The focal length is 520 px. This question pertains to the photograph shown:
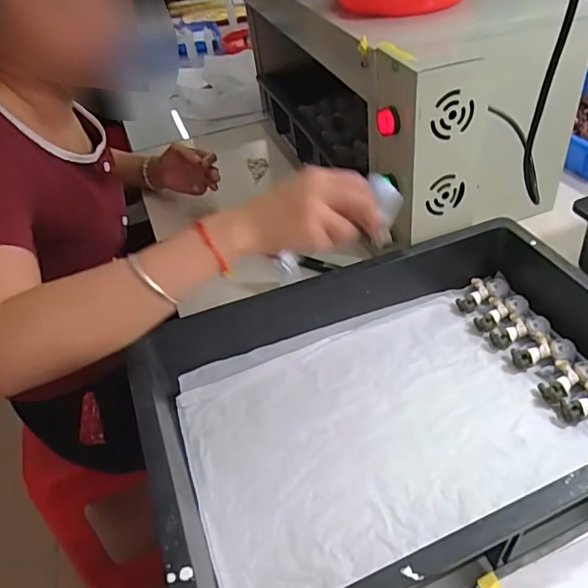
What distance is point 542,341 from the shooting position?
538mm

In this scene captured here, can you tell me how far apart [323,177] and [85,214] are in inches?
15.32

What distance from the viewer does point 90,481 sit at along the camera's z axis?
35.53 inches

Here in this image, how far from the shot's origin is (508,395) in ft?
1.702

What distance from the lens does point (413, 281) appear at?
59.7cm

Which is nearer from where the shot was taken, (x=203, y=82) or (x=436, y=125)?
(x=436, y=125)

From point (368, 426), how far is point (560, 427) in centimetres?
18.6

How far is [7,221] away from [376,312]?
1.409ft

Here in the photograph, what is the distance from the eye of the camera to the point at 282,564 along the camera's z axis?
422 millimetres

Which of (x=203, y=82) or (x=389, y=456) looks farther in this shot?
(x=203, y=82)

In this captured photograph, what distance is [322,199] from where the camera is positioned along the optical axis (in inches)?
17.97

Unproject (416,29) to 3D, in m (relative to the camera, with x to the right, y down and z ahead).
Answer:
(0.142, -0.299, 0.593)

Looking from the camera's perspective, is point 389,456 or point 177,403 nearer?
point 389,456

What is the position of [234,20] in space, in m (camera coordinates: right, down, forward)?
(-0.187, -0.898, 1.784)

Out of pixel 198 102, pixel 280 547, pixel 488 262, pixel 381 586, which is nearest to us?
pixel 381 586

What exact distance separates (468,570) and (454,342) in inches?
9.81

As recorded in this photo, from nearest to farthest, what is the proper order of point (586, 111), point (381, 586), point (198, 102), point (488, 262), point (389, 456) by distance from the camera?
point (381, 586) → point (389, 456) → point (488, 262) → point (586, 111) → point (198, 102)

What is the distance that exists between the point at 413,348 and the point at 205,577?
30.7cm

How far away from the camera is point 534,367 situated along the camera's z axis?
0.533 meters

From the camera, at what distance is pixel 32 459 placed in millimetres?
886

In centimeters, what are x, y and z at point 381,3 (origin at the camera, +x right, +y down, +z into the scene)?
(10.2, -32.9, 59.8)

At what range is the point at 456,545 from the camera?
1.086 ft

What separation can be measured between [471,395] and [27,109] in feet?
1.956
